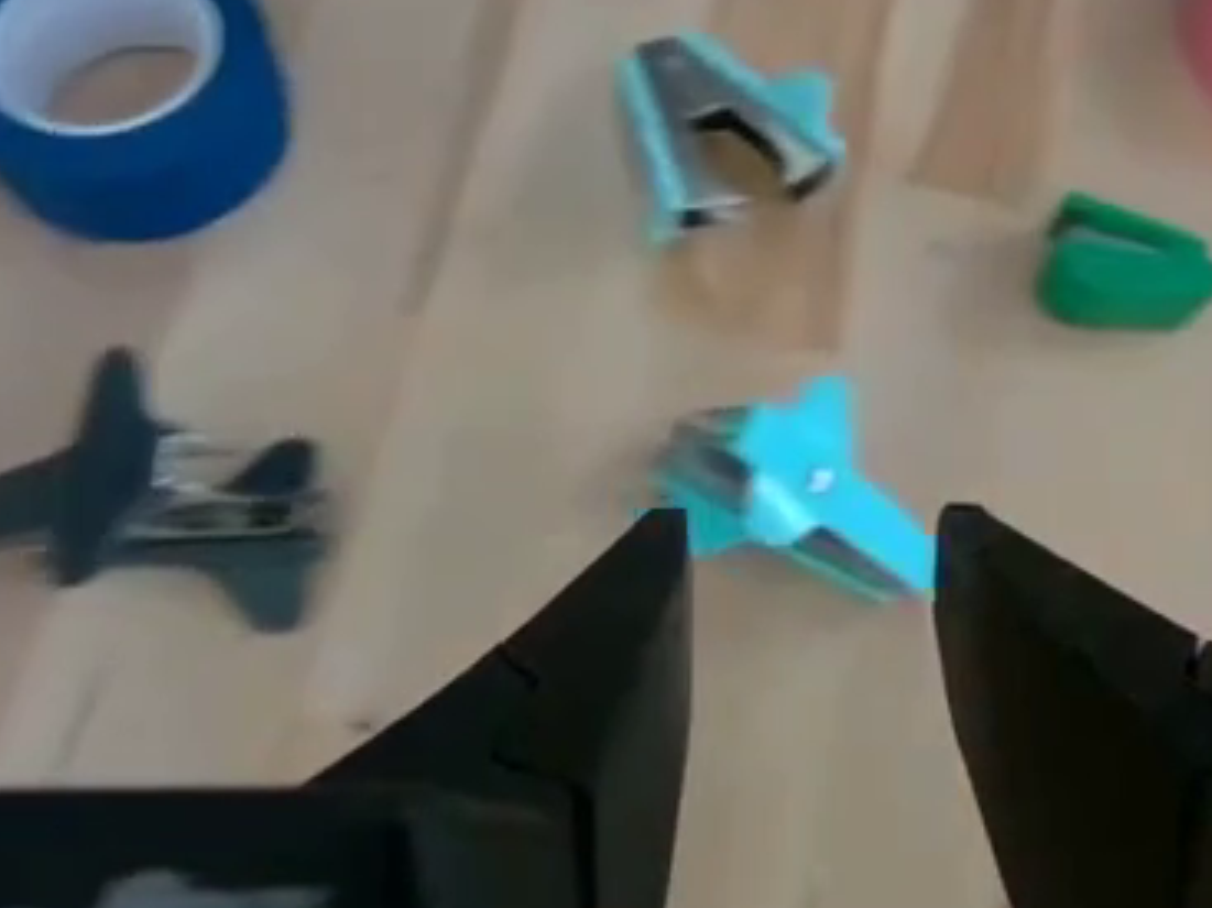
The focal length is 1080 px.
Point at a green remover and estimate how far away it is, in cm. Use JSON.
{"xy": [1127, 265], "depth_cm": 23.6}
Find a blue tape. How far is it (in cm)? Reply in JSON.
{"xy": [113, 77], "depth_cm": 23.2}
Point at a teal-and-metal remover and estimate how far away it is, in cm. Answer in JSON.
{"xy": [731, 117], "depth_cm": 23.7}
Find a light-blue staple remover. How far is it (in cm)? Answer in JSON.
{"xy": [797, 496], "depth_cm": 18.3}
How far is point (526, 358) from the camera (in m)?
0.222
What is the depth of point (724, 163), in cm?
24.6
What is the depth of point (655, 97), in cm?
23.6
